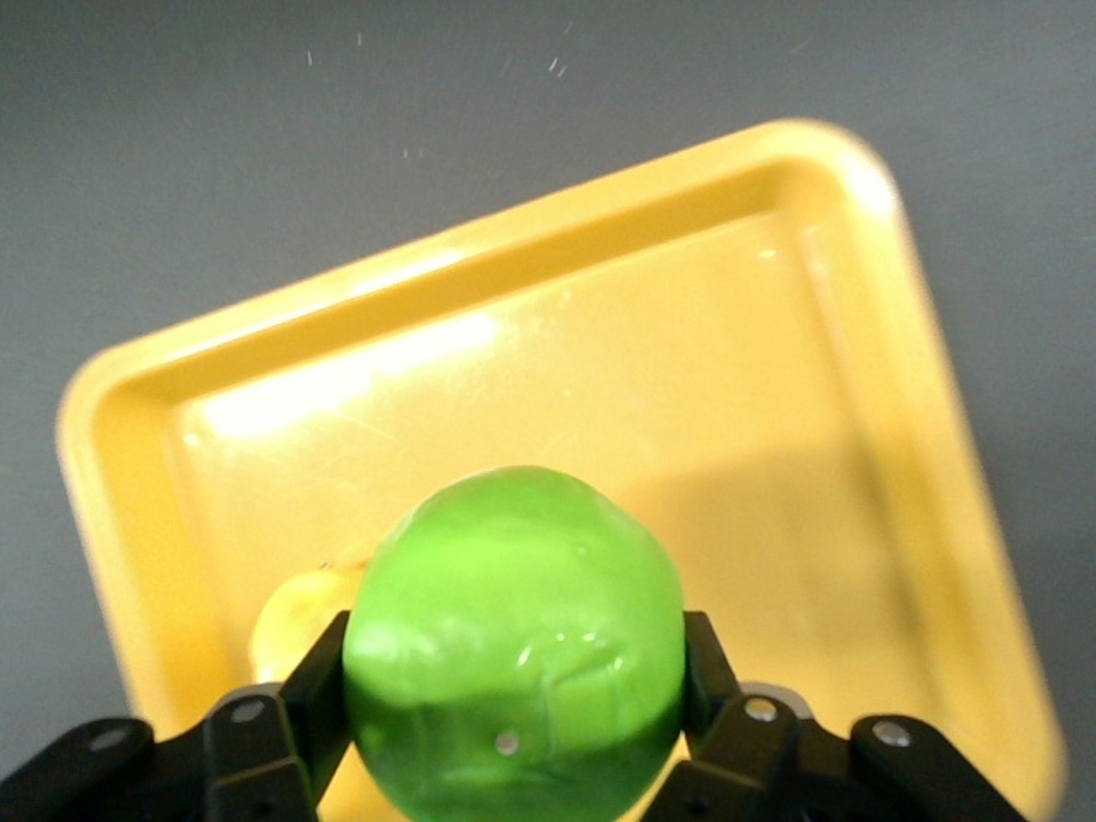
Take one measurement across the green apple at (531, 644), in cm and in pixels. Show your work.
Real size ≈ 6.6 cm
Edges: (343, 644), (685, 644)
Size in the image = 685 − 343 = 342 px
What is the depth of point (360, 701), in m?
0.123
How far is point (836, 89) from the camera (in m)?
0.252
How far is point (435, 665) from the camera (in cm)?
11.6
